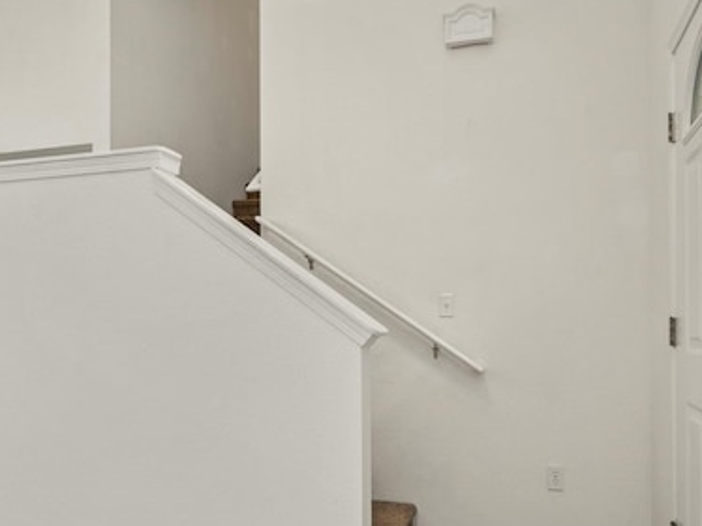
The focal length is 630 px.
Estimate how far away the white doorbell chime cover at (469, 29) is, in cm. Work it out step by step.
Edges: (443, 26), (495, 26)
Actual size ≈ 24.9 cm
Size in the image = 495 - 443 = 52 px
Depth = focal length * actual size / size in the image = 630 * 24.9 / 52 = 301.7 cm
